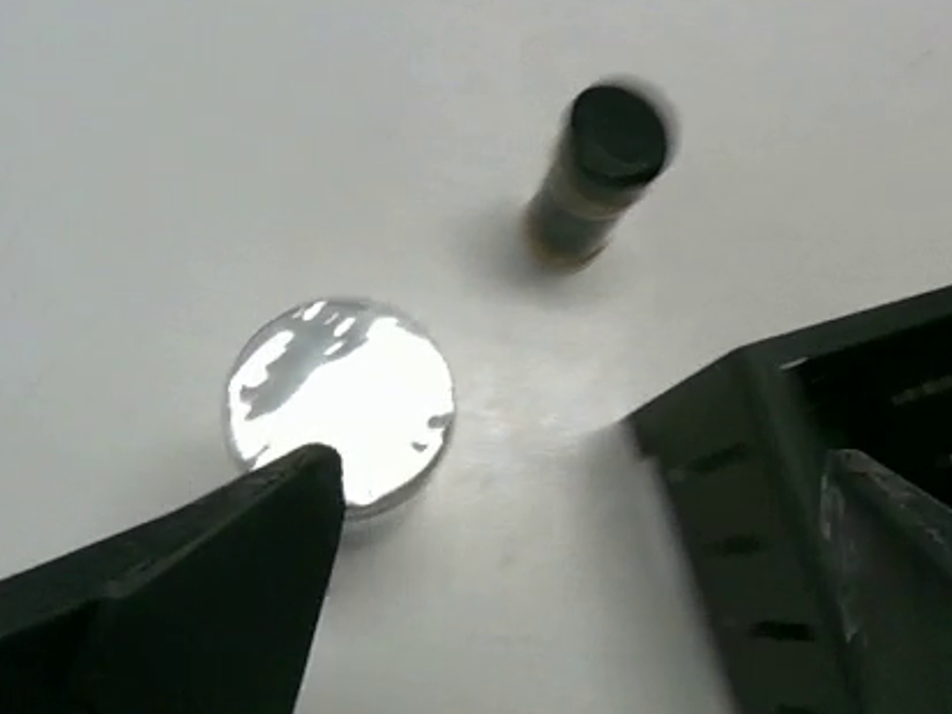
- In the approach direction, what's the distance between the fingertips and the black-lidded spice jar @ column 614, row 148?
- Around 7.1 inches forward.
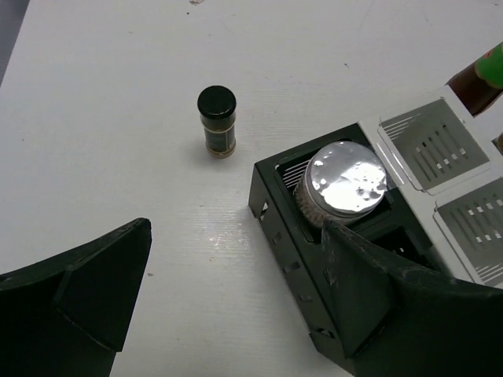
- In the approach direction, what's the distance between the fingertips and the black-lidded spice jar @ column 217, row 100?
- Around 7.7 inches forward.
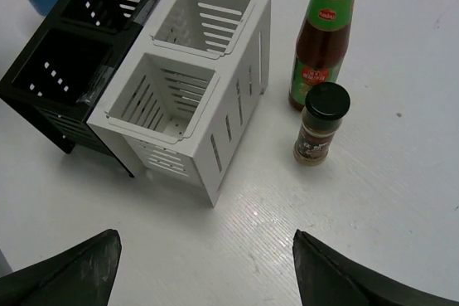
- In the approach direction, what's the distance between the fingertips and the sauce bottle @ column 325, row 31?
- Around 9.1 inches forward.
